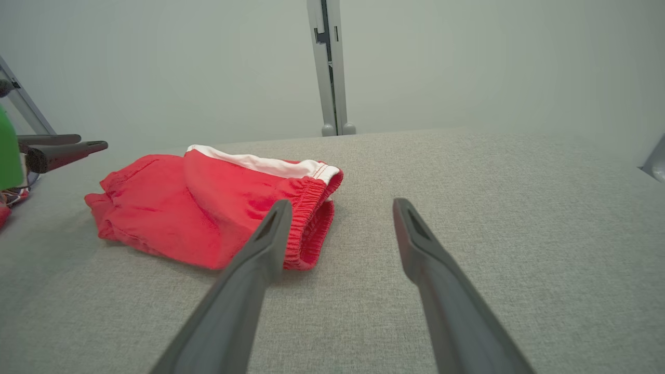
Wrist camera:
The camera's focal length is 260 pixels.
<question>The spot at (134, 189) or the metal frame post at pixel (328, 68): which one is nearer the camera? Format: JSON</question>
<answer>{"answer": "spot at (134, 189)"}</answer>
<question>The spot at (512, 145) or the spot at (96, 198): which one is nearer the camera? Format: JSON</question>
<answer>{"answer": "spot at (96, 198)"}</answer>
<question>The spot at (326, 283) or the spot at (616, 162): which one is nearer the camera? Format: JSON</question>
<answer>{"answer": "spot at (326, 283)"}</answer>
